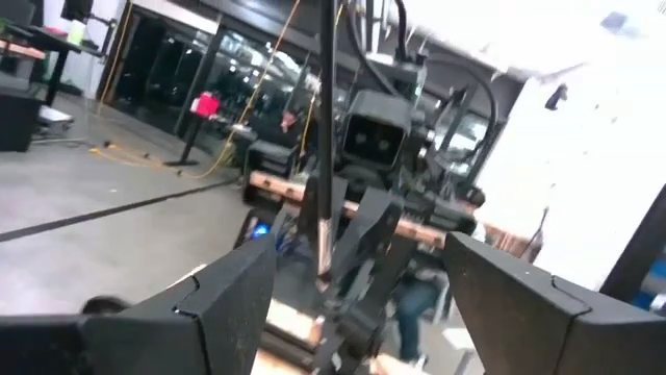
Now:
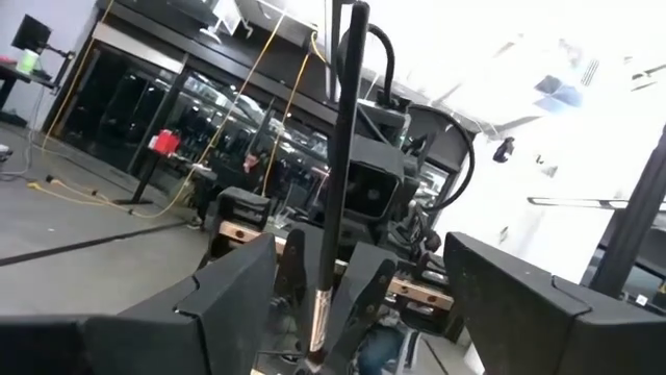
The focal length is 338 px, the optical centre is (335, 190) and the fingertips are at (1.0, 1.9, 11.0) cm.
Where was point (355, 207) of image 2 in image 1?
[369, 157]
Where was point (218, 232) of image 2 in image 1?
[248, 183]
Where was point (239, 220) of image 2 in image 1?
[267, 171]
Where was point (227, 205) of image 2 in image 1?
[255, 158]
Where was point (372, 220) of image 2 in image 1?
[383, 169]
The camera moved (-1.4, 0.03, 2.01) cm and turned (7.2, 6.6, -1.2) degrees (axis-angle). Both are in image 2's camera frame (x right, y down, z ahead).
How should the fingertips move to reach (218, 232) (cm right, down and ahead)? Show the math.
Match in image 1: (248, 183)
Lens distortion: small, but the parallax is too slight for a reliable depth
Depth ≈ 23.9 cm
Right of the camera = (x - centre x) × depth / focal length = (218 - 335) × 23.9 / 338 = -8.3 cm
Down from the camera = (y - centre y) × depth / focal length = (232 - 190) × 23.9 / 338 = 3.0 cm
From the fingertips = (right, down, depth) - fingertips = (-8.3, 3.0, 23.9) - (1.0, 1.9, 11.0) = (-9.3, 1.1, 12.9) cm
Between the fingers? no
